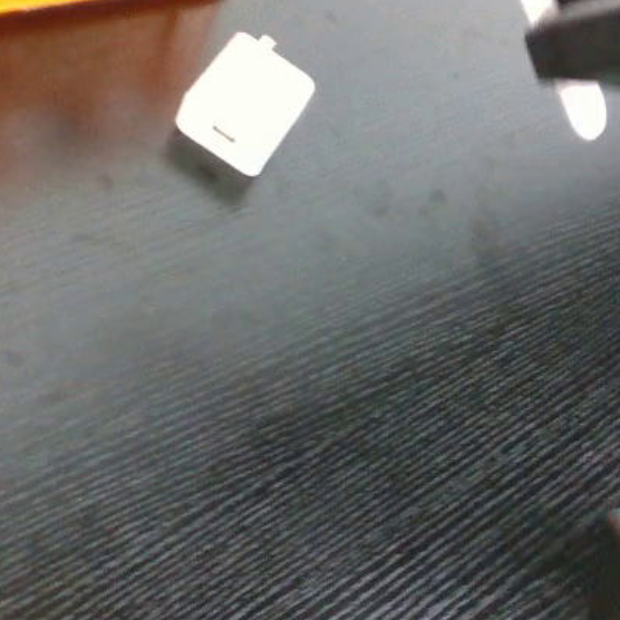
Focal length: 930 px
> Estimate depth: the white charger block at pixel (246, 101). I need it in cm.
Roughly 45.6 centimetres.
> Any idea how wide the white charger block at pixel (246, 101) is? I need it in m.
Probably around 0.049 metres.
